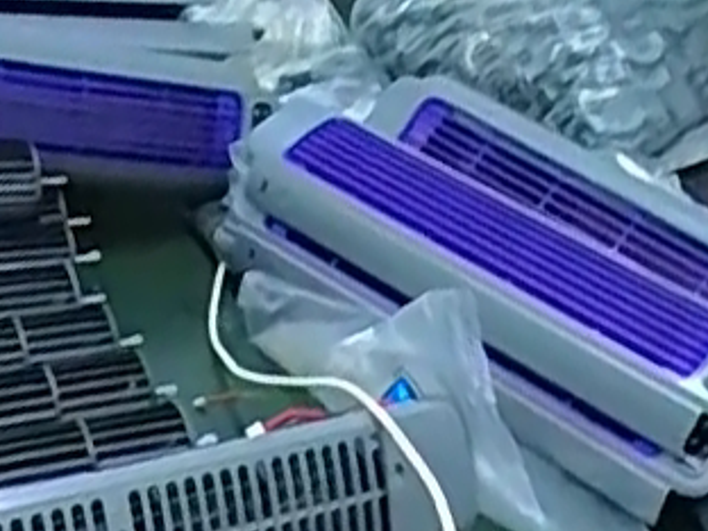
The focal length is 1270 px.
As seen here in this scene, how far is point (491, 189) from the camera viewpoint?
682 mm

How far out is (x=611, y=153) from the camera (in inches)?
29.28

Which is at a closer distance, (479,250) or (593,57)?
(479,250)

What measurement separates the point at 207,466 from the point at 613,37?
0.439m

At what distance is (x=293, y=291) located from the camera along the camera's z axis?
0.660m

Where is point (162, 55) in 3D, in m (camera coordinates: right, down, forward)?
(-0.111, -0.122, 0.731)

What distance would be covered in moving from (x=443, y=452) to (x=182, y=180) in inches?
11.27

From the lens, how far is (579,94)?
0.763 meters

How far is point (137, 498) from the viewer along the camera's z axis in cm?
45.2

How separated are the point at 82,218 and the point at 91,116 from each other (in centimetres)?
5.7

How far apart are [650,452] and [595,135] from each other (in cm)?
24.0

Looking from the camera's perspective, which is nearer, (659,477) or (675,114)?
(659,477)

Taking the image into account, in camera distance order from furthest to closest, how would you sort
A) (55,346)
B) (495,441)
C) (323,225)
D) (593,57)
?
(593,57)
(323,225)
(55,346)
(495,441)

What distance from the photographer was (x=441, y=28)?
82.6cm

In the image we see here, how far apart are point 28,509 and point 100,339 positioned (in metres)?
0.181

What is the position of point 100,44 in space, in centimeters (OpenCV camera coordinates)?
(-13.9, -12.2, 69.3)

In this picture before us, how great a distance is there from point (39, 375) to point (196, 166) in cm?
21.1

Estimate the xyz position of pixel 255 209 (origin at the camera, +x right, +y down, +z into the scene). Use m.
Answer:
(-0.053, -0.030, 0.673)

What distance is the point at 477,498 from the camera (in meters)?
0.519

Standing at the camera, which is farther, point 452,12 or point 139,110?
point 452,12

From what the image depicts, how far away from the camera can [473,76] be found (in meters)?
0.804

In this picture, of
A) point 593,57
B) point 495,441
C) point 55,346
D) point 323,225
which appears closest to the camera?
point 495,441

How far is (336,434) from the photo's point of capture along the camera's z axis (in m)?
0.490
